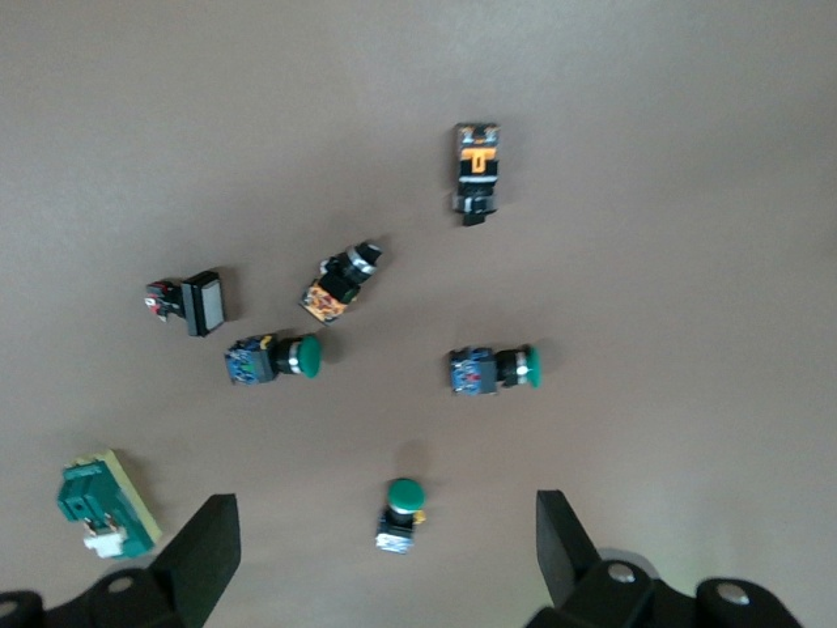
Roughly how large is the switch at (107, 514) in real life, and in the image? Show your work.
Physical size ≈ 12.3 cm
Endpoints: (74, 461), (134, 557)
Size in the image = √((134 − 74)² + (557 − 461)²) = 113 px
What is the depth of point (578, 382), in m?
0.48
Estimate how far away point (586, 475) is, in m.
0.52
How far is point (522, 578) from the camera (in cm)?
58.4
